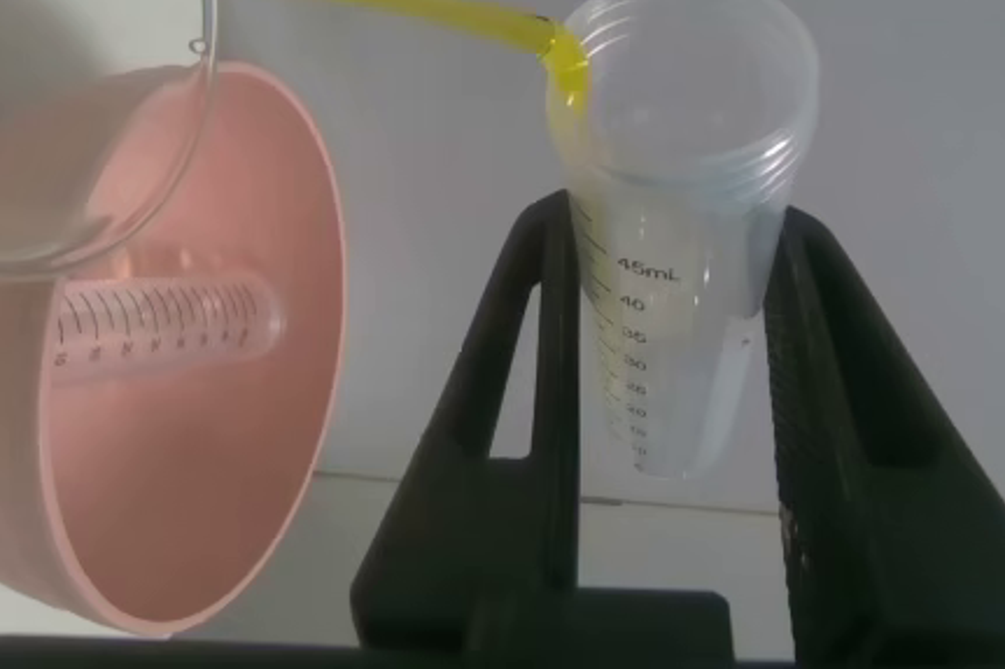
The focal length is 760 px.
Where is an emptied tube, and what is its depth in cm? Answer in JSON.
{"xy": [136, 327], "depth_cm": 21.4}
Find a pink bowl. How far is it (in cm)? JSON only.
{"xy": [110, 490], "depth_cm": 22.1}
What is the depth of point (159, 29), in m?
0.27
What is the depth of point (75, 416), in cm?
22.0
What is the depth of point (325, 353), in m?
0.27
